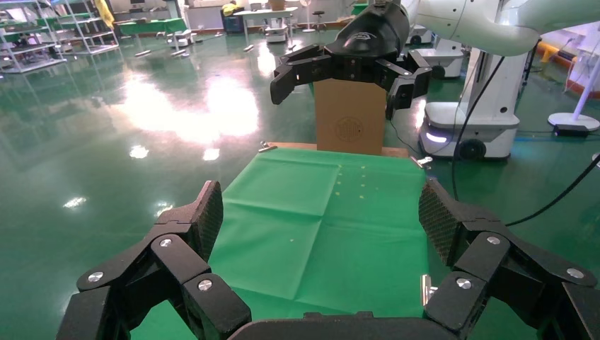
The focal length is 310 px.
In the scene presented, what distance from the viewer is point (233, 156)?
2664 mm

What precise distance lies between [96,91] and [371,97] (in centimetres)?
382.8

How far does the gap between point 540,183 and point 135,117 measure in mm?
3698

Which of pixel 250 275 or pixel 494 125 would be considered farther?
pixel 494 125

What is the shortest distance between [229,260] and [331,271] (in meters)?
0.23

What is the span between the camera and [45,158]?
2647 mm

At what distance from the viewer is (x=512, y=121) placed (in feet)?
6.96

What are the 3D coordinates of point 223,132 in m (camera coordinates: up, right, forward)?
(0.410, -0.762, 3.027)

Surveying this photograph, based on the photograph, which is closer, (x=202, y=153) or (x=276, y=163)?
(x=276, y=163)

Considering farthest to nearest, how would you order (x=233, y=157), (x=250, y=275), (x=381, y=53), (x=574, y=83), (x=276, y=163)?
(x=574, y=83) > (x=233, y=157) > (x=276, y=163) > (x=250, y=275) > (x=381, y=53)

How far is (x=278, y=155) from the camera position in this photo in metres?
1.09

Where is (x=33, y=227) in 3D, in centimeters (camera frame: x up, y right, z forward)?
(-34.3, -172.2, 196.6)

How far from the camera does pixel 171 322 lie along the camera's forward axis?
55.1 centimetres

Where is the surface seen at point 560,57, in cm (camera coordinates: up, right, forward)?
(168.5, 375.1, 440.3)

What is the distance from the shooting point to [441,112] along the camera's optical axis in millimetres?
2369

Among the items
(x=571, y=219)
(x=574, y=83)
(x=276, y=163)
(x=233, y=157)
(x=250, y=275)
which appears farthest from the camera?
(x=574, y=83)

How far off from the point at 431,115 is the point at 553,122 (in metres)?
1.32

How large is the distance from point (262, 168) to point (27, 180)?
2.43m

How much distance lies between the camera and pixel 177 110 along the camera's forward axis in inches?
137.07

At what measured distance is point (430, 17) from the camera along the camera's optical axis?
523 millimetres

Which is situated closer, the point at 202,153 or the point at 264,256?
the point at 264,256

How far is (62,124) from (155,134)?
3.634 ft

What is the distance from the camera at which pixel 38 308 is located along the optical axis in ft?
4.91
